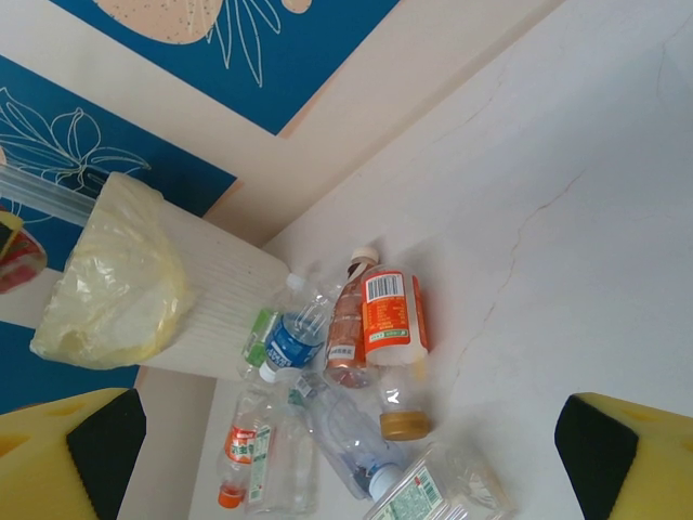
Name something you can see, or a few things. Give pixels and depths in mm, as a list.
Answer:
- blue-labelled bottle (293,338): 519 mm
- red-brown bottle (344,325): 436 mm
- white cap (366,255): 504 mm
- bin (217,309): 590 mm

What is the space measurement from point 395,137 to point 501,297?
0.325 meters

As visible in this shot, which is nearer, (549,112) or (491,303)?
(491,303)

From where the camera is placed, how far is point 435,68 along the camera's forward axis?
0.518 metres

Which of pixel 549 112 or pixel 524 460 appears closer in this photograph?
pixel 524 460

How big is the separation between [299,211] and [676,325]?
0.611 meters

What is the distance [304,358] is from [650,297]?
0.373m

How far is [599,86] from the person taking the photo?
36.4 centimetres

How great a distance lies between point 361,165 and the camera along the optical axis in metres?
0.663

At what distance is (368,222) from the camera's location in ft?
1.895

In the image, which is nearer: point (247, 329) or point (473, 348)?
point (473, 348)

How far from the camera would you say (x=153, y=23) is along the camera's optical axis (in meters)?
0.494

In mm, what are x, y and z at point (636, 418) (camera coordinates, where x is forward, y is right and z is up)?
(77, 53, -29)

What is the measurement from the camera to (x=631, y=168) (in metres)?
0.315

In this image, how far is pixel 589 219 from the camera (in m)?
0.327

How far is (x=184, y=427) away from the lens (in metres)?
0.782

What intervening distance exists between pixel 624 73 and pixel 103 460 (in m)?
0.433

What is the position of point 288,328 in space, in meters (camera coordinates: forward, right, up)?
(0.524, -0.069, -0.084)
